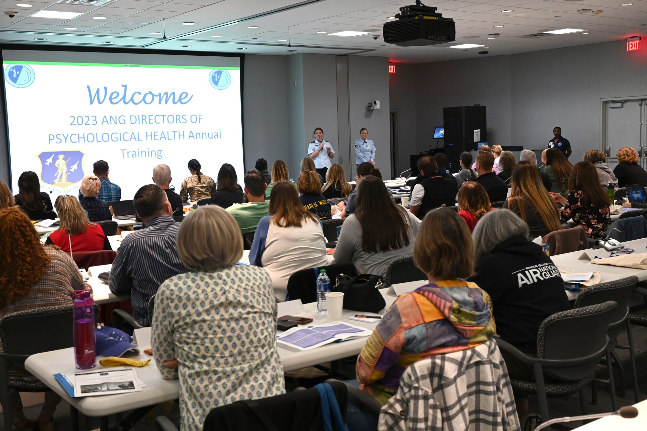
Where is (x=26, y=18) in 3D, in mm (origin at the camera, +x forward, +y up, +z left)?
(8555, 2746, 4155)

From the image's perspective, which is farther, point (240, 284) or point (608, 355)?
point (608, 355)

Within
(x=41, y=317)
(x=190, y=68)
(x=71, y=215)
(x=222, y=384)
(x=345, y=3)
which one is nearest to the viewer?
(x=222, y=384)

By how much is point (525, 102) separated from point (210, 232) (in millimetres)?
14578

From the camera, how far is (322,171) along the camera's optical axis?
13.5 m

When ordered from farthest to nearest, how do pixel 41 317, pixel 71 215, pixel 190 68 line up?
pixel 190 68
pixel 71 215
pixel 41 317

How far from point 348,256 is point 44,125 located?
8.92m

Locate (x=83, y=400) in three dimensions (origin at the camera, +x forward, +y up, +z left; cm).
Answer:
(194, -59, 76)

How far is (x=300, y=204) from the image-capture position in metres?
3.92

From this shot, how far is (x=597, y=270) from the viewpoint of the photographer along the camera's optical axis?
3572 mm

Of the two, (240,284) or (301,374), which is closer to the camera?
(240,284)

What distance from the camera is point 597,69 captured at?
13734 millimetres

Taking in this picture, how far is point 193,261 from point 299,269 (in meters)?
1.82

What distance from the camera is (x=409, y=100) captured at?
688 inches

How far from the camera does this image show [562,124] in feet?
47.9

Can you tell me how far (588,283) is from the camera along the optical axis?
3.25 metres

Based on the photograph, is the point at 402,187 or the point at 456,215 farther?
the point at 402,187

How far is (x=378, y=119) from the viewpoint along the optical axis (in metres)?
15.0

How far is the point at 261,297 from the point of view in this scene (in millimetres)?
2045

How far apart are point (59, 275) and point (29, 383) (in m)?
0.50

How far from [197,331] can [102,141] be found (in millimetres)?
10430

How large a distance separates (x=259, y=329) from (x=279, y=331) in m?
0.60

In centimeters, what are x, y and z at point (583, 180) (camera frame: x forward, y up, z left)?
(516, 30, -219)
